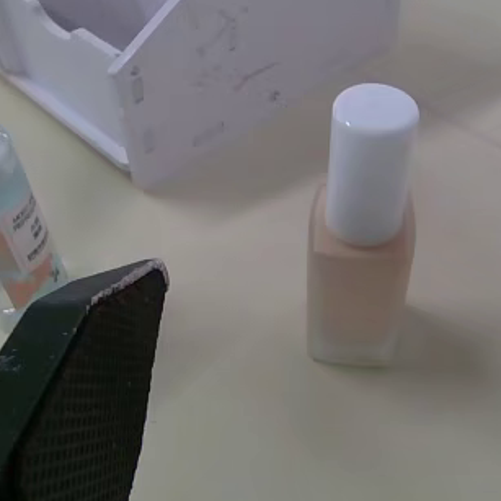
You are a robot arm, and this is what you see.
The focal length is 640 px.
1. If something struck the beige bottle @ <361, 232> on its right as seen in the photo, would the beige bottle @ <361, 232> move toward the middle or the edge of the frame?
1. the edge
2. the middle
2
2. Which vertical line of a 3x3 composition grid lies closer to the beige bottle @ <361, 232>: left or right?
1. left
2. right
2
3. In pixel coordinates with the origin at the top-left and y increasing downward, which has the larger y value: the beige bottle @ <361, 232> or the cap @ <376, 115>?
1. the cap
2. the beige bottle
2
